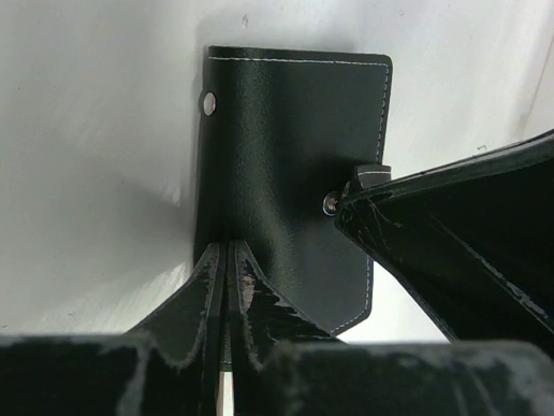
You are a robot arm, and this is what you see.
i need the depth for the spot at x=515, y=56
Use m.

Roughly 0.253 meters.

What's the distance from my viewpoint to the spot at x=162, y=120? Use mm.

Roughly 134 millimeters.

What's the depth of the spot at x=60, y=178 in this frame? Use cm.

Roughly 11.9 centimeters.

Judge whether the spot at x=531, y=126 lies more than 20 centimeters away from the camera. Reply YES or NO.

YES.

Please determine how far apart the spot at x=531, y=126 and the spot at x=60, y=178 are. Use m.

Roughly 0.263 meters.

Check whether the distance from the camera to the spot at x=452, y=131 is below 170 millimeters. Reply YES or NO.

NO.

